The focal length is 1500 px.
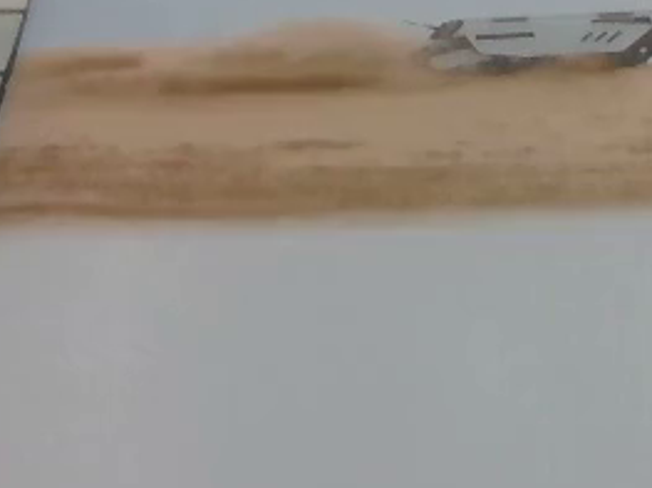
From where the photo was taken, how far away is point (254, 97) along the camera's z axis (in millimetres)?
307

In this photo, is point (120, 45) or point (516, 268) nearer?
point (516, 268)

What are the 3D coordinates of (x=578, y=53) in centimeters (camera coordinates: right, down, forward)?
(5.3, -4.0, 31.6)

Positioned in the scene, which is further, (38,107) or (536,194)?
(38,107)

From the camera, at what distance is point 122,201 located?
278mm

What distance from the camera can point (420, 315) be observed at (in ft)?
0.811

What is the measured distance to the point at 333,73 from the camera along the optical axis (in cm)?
31.3

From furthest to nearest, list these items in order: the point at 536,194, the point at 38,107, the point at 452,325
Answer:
the point at 38,107 → the point at 536,194 → the point at 452,325

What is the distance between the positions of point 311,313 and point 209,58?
8.9cm

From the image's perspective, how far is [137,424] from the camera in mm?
230

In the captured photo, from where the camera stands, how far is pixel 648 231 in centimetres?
26.3

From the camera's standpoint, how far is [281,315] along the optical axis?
249 millimetres

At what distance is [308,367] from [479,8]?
4.91 inches

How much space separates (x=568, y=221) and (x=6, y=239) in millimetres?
99

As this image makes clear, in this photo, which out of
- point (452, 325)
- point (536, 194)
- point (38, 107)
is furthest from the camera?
point (38, 107)

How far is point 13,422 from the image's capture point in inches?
9.12

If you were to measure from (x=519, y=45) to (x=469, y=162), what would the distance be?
0.153 feet

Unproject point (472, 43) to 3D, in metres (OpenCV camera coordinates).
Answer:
(0.031, -0.042, 0.321)

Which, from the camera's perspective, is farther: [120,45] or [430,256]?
[120,45]

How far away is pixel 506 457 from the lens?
0.220m

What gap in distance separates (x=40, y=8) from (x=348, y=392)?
0.474 ft

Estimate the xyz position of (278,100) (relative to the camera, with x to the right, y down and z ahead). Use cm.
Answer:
(-0.9, -2.8, 30.5)

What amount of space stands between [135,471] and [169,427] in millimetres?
10
